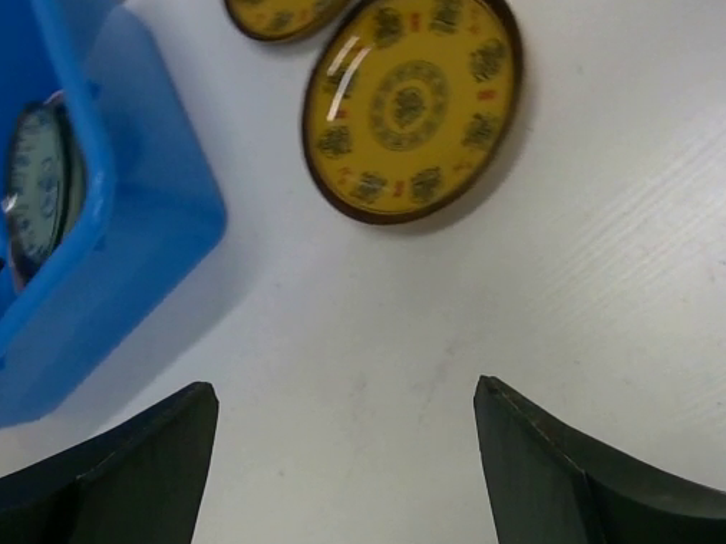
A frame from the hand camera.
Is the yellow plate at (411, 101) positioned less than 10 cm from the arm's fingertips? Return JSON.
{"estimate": false}
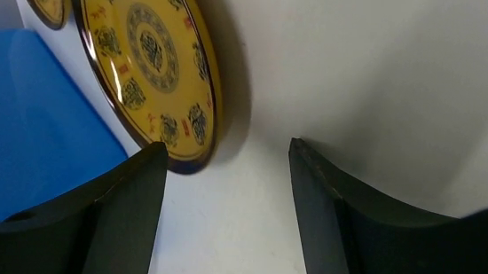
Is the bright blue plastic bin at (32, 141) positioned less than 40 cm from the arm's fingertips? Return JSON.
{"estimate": true}
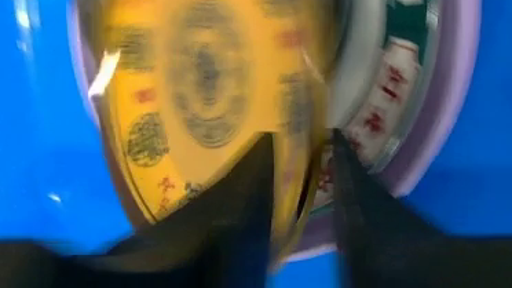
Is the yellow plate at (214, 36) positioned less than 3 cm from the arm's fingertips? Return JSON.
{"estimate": false}
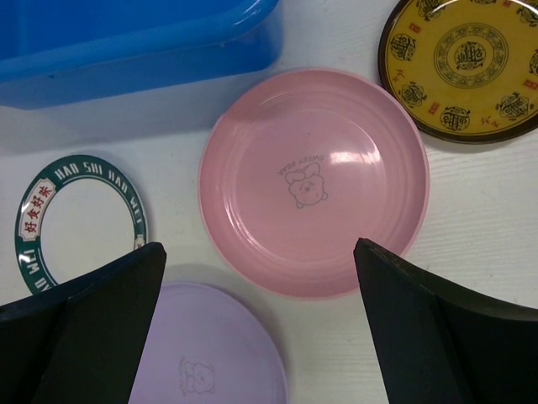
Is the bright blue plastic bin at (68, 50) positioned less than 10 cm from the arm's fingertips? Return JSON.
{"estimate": false}
